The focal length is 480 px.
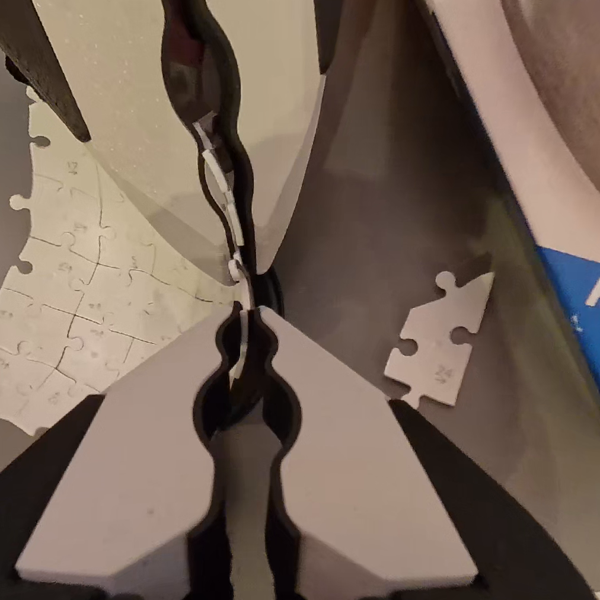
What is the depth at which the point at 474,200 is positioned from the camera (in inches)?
6.23

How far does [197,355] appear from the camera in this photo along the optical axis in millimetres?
105

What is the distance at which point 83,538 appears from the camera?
0.201 ft

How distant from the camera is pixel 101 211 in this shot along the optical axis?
0.186 meters

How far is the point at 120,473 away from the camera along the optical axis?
0.073 meters

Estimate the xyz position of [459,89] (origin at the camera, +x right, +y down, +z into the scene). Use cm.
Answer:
(4.2, -5.5, 14.4)

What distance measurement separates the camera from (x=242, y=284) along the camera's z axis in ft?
0.451

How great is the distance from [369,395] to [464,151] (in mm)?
99

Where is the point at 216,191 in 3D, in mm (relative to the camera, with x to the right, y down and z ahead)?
(-25, -30, 140)

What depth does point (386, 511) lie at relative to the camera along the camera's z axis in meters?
0.071

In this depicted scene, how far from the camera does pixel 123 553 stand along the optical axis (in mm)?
60

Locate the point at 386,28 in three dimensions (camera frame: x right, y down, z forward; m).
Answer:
(0.028, -0.091, 0.181)

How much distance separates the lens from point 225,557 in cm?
17.2
